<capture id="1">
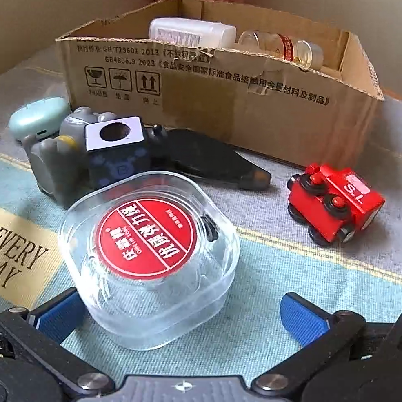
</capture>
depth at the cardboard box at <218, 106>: 20.2 centimetres
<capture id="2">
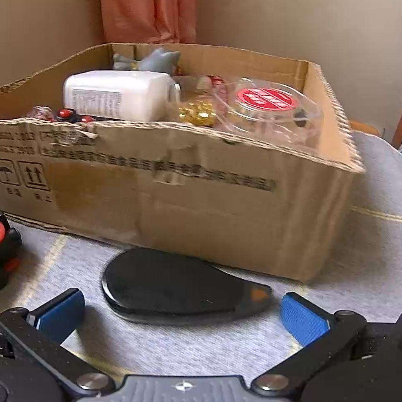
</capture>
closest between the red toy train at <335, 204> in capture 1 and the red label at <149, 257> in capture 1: The red label
